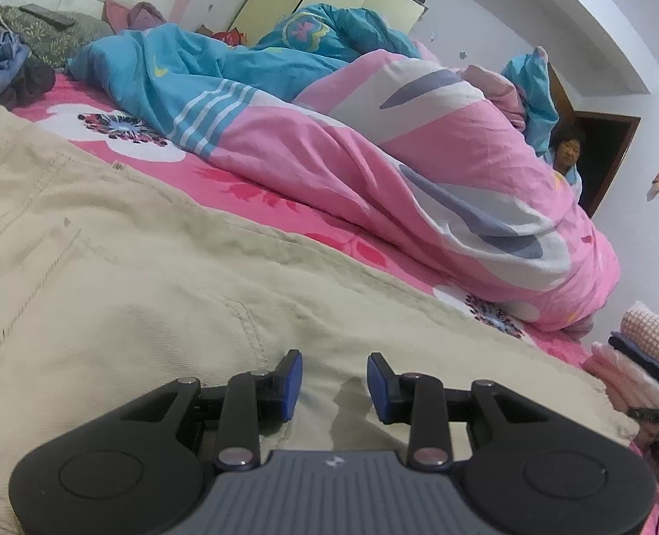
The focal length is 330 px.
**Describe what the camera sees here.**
A black gripper with two blue-padded jaws is over beige fabric, with a rumpled pink, blue and white quilt on a floral bedspread behind it, folded cloth at the right and a person near a doorway in the background.

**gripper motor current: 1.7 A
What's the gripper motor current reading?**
1.7 A

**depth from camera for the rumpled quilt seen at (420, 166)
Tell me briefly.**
The distance between the lens and the rumpled quilt seen at (420, 166) is 0.459 metres.

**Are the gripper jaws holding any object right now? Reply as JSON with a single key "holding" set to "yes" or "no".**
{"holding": "no"}

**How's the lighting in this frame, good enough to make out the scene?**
The lighting is soft and fairly even, bright enough to make out the scene clearly.

